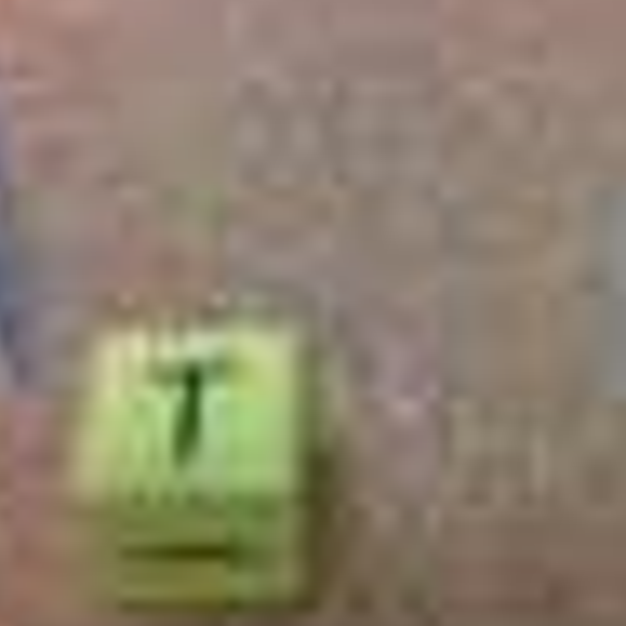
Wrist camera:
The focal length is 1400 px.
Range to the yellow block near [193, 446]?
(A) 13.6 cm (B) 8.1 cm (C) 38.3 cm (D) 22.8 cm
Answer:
D
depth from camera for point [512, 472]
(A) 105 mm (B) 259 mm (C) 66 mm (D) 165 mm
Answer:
B
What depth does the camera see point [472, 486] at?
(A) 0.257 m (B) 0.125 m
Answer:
A
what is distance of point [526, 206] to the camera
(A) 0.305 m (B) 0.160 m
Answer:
A
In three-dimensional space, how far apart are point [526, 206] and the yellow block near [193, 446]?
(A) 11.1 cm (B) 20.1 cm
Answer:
A
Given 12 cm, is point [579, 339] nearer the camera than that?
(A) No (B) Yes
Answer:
A
